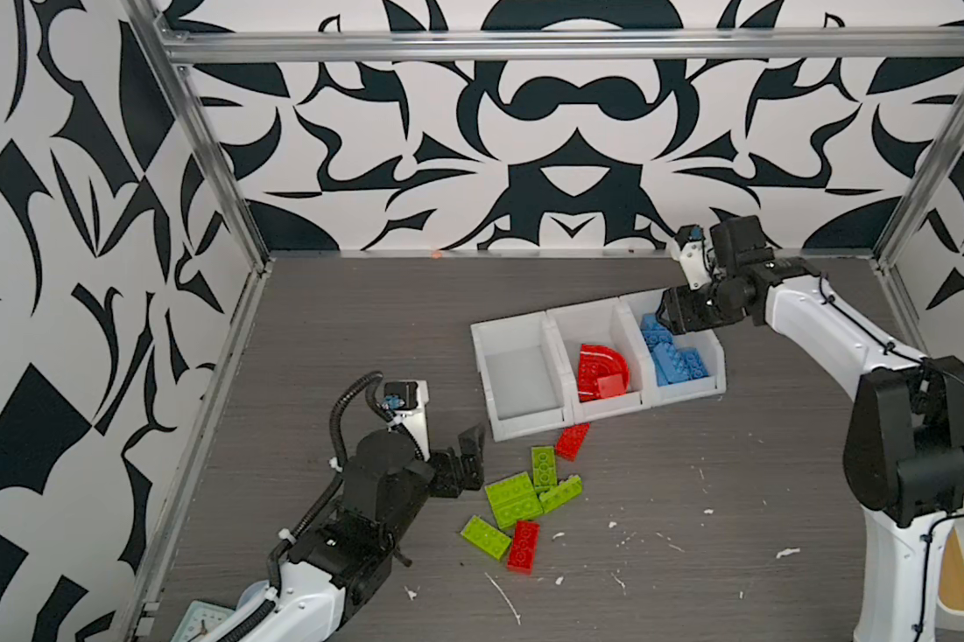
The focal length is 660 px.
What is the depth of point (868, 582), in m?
0.653
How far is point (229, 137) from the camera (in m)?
1.080
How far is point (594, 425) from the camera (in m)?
1.004
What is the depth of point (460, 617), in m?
0.840
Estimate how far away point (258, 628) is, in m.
0.515
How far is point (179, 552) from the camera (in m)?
0.890
